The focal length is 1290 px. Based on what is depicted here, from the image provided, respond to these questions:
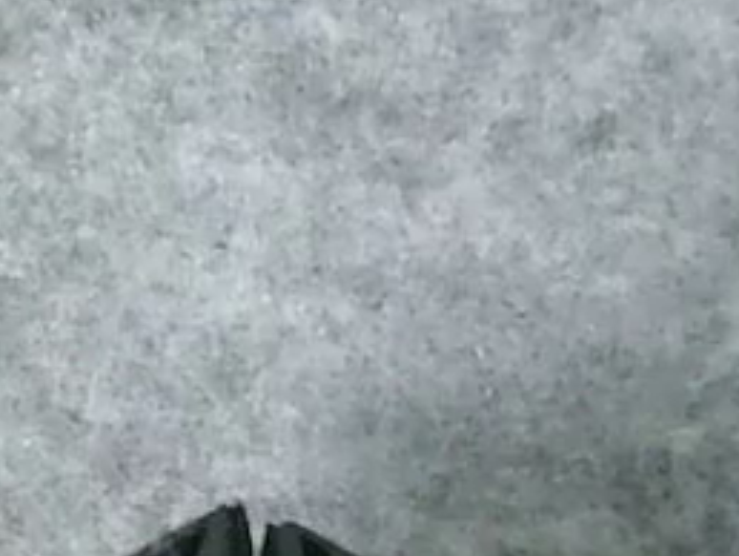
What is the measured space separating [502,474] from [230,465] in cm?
3.2

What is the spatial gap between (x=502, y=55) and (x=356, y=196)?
0.081 ft

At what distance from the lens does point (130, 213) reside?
0.524 feet

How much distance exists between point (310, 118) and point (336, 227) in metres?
0.014

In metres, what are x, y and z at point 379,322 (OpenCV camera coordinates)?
(0.001, 0.005, 0.152)

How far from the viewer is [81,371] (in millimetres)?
155

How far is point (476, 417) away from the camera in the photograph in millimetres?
148

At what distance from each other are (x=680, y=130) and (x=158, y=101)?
0.064 metres

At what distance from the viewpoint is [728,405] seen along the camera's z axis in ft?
0.471

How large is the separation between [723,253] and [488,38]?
0.039 meters

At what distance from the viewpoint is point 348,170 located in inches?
6.21

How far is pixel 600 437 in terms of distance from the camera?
0.476 ft

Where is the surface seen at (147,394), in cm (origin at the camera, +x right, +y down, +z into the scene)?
(-2.7, 1.4, 15.4)

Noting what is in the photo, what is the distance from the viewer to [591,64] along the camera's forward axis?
0.157m

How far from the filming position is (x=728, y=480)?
0.141 m

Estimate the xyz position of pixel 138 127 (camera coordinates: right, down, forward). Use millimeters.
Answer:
(-29, -19, 162)

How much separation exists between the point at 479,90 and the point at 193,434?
54 millimetres

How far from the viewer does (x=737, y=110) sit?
0.501 ft
